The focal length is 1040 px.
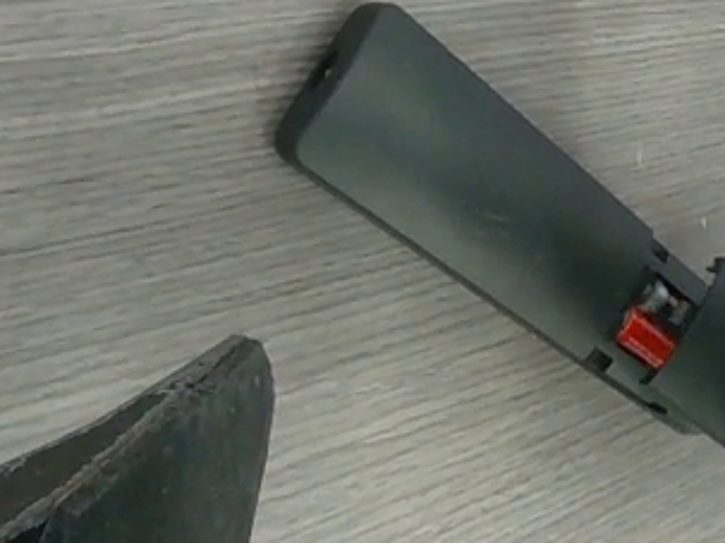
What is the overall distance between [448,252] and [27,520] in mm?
145

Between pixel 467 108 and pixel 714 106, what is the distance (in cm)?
9.1

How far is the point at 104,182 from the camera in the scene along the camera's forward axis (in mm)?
199

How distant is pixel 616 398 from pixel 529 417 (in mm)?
29

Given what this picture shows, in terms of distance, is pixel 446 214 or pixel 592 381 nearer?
pixel 446 214

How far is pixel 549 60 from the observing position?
24.1 centimetres

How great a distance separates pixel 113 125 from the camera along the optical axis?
19.8 cm

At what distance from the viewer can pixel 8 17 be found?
186 millimetres

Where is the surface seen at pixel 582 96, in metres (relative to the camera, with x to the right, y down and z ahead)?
(0.054, -0.043, 0.248)

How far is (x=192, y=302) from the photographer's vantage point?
21.1 centimetres

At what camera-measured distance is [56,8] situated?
190 mm

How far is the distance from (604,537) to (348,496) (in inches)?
3.28

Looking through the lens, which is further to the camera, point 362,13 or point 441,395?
point 441,395

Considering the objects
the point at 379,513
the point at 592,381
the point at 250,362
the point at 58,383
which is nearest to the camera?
the point at 250,362

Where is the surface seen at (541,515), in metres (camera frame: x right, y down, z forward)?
(0.047, 0.063, 0.264)

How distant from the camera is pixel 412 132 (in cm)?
21.2

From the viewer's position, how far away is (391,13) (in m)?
0.207

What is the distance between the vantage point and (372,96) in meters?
0.207

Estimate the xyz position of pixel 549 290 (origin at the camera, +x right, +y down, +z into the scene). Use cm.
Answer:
(4.4, 0.4, 23.6)

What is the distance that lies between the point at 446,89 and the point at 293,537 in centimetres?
10.1

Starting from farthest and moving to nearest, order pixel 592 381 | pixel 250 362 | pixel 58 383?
1. pixel 592 381
2. pixel 58 383
3. pixel 250 362

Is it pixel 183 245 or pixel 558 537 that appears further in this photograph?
pixel 558 537

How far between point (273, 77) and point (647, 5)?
10.2cm
